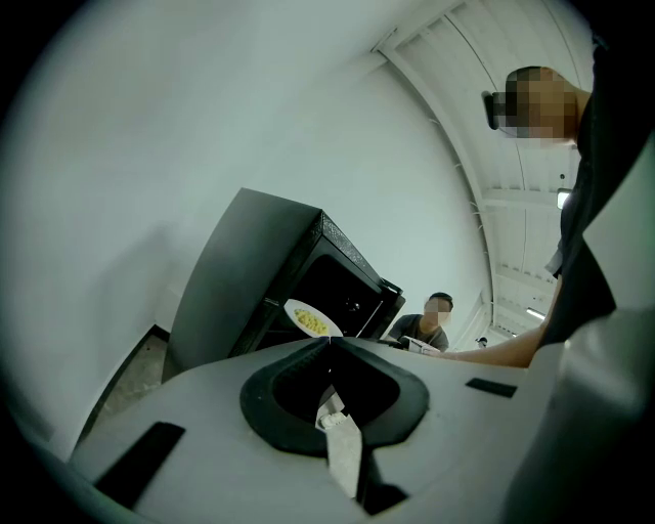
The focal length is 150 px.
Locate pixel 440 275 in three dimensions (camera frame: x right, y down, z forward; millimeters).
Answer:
(1324, 167, 1589)

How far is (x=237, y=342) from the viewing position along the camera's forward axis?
171mm

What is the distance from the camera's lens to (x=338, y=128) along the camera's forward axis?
2.687 ft

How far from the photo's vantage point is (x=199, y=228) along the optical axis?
0.648 meters

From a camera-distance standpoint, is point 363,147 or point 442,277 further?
point 442,277

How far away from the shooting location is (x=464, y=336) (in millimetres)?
2525

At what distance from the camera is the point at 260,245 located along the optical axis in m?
0.213

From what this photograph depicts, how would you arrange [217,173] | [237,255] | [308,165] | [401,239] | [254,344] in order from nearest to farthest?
[254,344]
[237,255]
[217,173]
[308,165]
[401,239]

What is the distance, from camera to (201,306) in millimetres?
270

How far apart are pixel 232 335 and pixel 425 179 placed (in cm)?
169.4

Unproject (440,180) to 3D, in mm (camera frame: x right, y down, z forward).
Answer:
(1168, -848, 1294)

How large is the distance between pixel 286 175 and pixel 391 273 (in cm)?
108.2

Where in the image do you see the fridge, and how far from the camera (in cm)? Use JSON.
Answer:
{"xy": [245, 265], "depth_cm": 21.7}

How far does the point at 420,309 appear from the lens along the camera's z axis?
61.94 inches

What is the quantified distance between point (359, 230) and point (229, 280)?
0.934 metres

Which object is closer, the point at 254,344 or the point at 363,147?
the point at 254,344

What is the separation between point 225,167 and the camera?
634mm

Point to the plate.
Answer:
(313, 320)

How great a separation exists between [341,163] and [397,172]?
0.510 m
